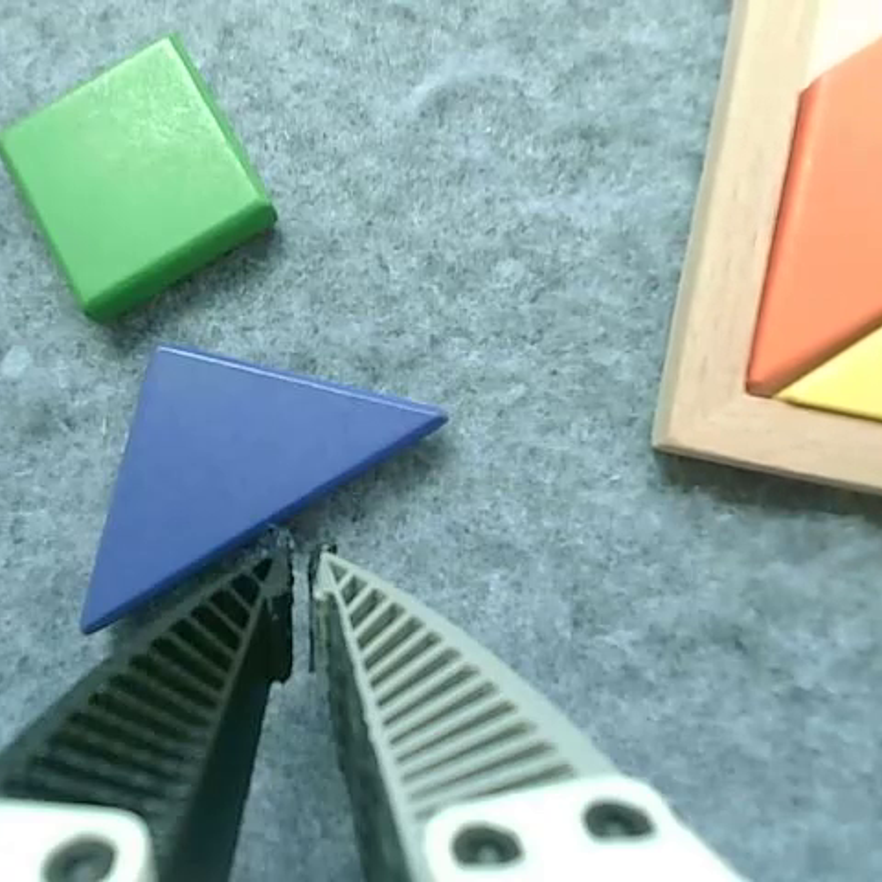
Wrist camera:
breadth of the green square seen at (138, 175) ... 3.5 cm
the dark blue triangle seen at (237, 469) camera depth ... 12.7 cm
the green square seen at (138, 175) z distance from camera ... 13.4 cm
measured distance the dark blue triangle seen at (237, 469) to the green square seen at (138, 175) ... 5.1 cm
